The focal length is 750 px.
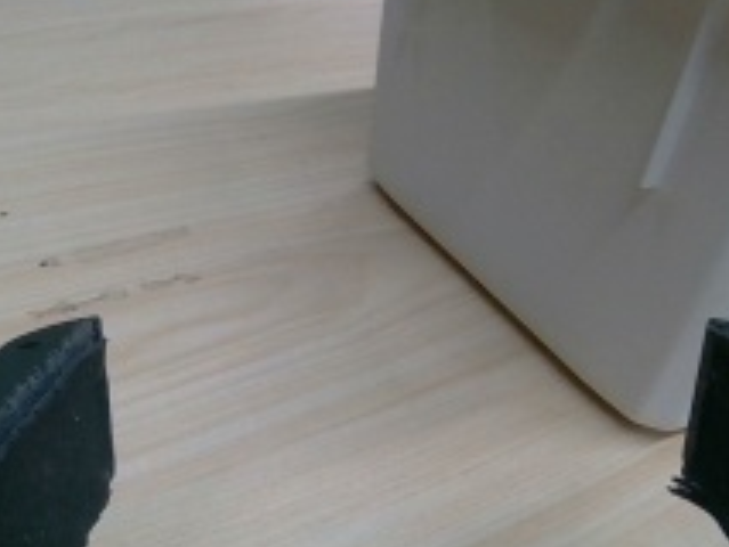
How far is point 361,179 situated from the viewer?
0.307 metres

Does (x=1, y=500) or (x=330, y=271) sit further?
(x=330, y=271)

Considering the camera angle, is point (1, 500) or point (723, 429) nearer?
point (1, 500)

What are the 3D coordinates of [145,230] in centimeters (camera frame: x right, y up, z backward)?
(-7.8, 1.5, -26.2)

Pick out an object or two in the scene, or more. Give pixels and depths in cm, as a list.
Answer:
- box wall [710, 186]: 16.6 cm

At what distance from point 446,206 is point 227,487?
0.398ft

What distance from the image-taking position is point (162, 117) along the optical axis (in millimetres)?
331

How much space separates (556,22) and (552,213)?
0.050 m

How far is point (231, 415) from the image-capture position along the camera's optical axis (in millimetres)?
201

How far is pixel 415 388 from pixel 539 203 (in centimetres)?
6.4

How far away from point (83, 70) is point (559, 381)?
27.0 centimetres

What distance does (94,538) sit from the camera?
167 millimetres

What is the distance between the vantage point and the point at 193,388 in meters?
0.208

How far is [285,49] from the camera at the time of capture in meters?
0.408

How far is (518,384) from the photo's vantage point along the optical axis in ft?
0.735

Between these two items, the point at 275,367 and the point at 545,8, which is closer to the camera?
the point at 545,8

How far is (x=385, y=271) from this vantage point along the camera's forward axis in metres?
0.260

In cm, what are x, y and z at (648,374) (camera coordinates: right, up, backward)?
(7.5, -2.7, -19.7)
